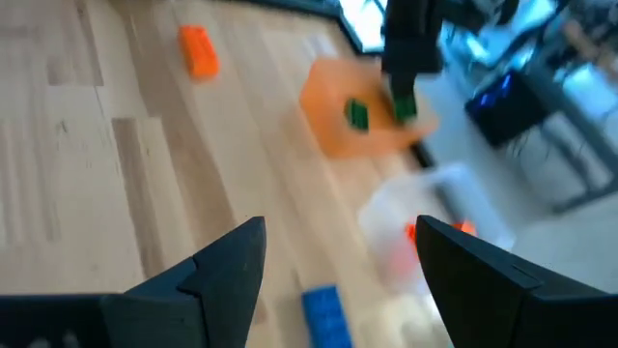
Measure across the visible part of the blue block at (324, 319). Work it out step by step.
Real span ≈ 3.5 cm
Edge pixels: (308, 324), (344, 315)
Span in pixels = √((344 - 308)² + (324 - 315)²) = 37 px
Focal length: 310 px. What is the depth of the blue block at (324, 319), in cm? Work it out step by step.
Depth = focal length · real span / span in pixels = 310 · 3.5 / 37 = 29.3 cm
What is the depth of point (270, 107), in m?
0.41
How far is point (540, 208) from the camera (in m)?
2.48
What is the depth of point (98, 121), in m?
0.29
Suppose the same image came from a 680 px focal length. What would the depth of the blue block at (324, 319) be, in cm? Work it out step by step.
Depth = focal length · real span / span in pixels = 680 · 3.5 / 37 = 64.3 cm
